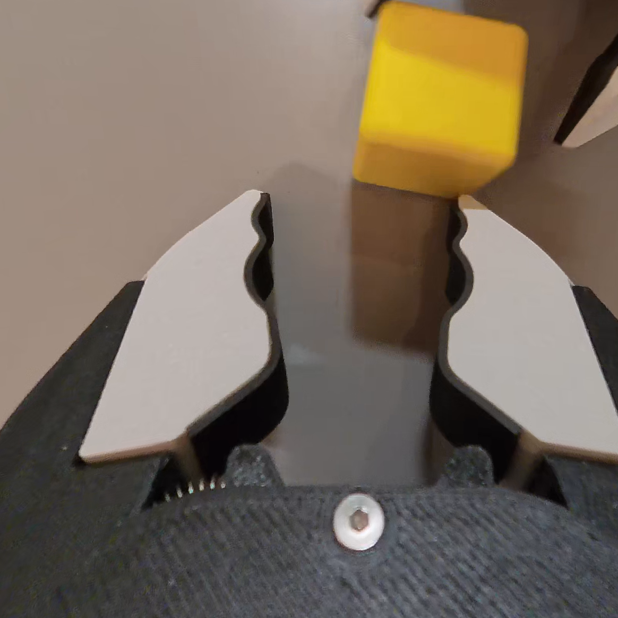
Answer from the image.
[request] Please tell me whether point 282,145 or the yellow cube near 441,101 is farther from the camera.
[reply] point 282,145
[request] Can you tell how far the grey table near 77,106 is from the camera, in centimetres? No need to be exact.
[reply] 15 cm
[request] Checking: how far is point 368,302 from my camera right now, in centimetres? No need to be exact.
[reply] 14 cm
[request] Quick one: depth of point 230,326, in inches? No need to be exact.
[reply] 3 in
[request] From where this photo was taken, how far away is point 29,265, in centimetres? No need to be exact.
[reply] 15 cm
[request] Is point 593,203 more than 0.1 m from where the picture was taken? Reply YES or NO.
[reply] YES
